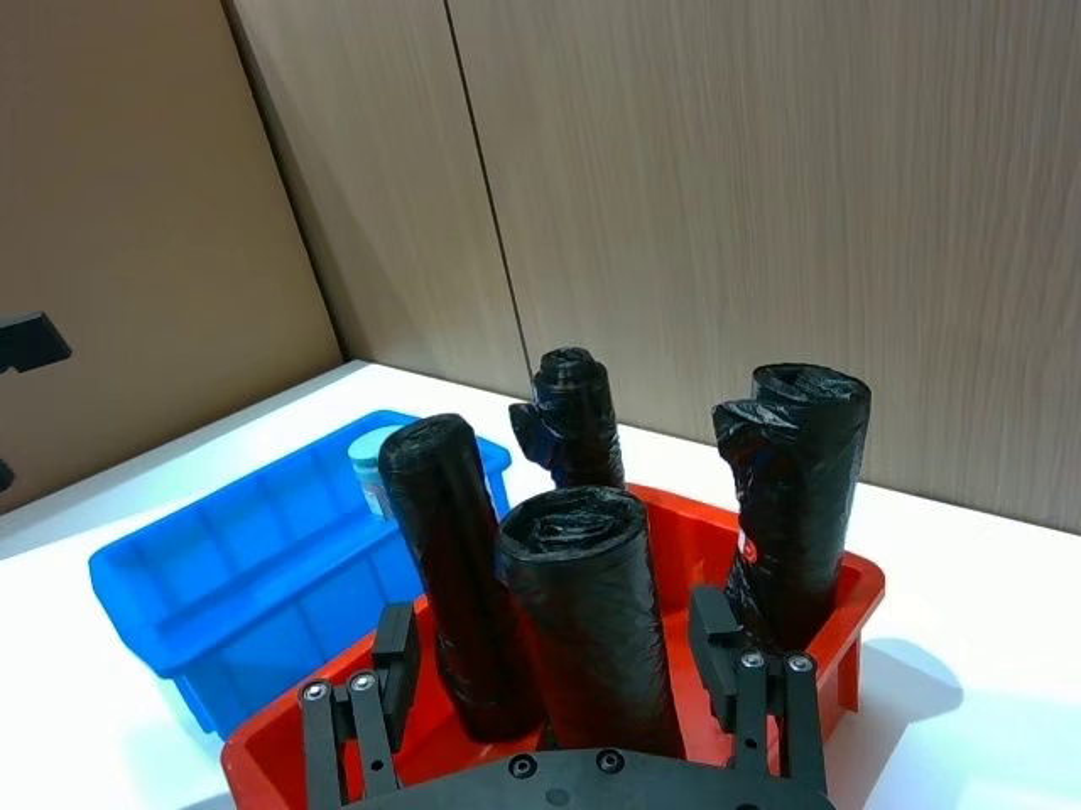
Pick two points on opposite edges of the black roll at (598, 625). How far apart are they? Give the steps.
Physical size ≈ 4.3 cm
Edges: (526, 637), (660, 616)
Size in the image = √((660 - 526)² + (637 - 616)²) = 136 px
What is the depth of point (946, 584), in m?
0.37
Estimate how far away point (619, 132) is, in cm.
49.1
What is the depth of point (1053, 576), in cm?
35.8
